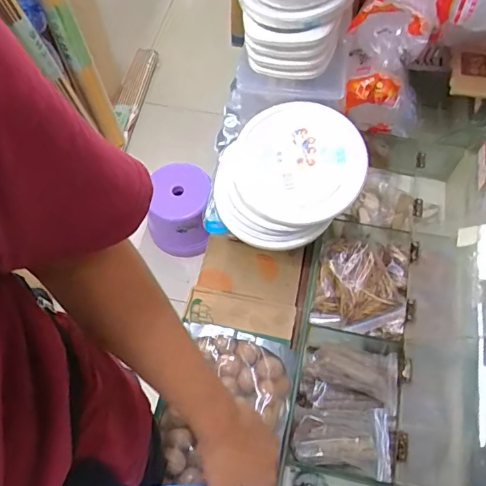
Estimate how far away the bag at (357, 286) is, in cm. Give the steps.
Edge pixels: (315, 287), (405, 287)
Actual size ≈ 15.4 cm
Apparent size = 405 - 315 = 90 px
Focal length ≈ 460 px
Depth = focal length * actual size / apparent size = 460 * 15.4 / 90 = 78.7 cm
